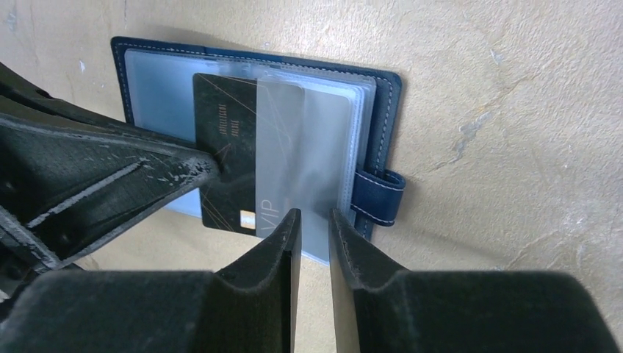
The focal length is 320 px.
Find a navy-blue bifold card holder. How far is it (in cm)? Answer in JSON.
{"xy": [291, 117], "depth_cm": 14.5}
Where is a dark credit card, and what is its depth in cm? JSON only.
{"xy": [225, 95], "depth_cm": 15.3}
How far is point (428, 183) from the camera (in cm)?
14.1
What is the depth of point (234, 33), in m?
0.160
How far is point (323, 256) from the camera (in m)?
0.167
